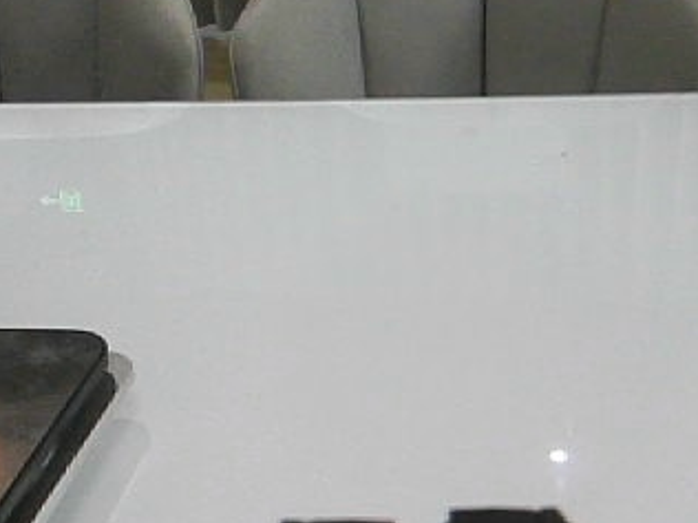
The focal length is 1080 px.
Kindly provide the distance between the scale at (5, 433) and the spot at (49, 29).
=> The distance separating the scale at (5, 433) and the spot at (49, 29) is roughly 86.1 centimeters.
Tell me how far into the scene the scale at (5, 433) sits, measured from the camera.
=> From the lens, the scale at (5, 433) is about 39.7 centimeters away.
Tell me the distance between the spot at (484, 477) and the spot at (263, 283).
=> The 3D distance between the spot at (484, 477) and the spot at (263, 283) comes to 20.9 centimeters.
